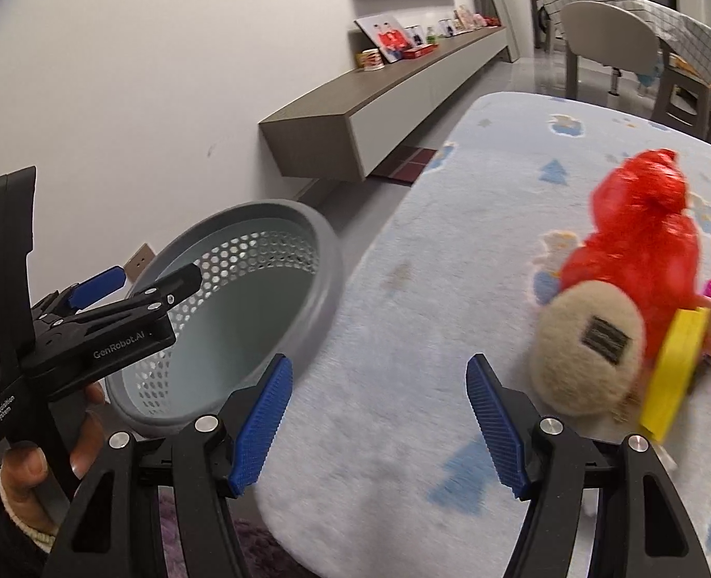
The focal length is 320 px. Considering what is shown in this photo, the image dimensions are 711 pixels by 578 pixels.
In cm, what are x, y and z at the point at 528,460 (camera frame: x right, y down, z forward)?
(4.2, 4.3, 6.2)

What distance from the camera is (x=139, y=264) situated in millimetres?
654

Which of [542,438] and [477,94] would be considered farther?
[477,94]

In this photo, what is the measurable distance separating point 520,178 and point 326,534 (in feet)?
1.131

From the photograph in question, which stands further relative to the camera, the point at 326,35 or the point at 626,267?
the point at 326,35

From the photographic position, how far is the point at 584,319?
0.425 ft

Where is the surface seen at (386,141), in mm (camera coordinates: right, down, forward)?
(85, -437, 872)

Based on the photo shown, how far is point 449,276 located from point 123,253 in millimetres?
748

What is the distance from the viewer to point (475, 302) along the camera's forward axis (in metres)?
0.208

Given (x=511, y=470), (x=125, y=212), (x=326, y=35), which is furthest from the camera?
(x=326, y=35)

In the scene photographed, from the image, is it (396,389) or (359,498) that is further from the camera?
(396,389)

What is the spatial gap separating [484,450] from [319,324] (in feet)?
0.426

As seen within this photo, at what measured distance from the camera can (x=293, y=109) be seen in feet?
2.734

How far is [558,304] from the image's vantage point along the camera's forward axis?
147mm

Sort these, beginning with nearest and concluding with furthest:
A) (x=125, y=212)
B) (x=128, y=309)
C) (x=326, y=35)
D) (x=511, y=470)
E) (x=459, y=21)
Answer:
(x=511, y=470) < (x=128, y=309) < (x=125, y=212) < (x=326, y=35) < (x=459, y=21)

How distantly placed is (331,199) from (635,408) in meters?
1.150

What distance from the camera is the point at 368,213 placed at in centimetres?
104.9

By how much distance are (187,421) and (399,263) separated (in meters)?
0.194

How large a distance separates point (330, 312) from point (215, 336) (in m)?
0.266

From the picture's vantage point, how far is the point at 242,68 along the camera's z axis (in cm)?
71.9

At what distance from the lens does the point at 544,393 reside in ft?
0.452

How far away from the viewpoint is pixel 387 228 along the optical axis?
0.279 meters

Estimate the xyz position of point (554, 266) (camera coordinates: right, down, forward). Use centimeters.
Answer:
(15.0, -1.7, 20.8)
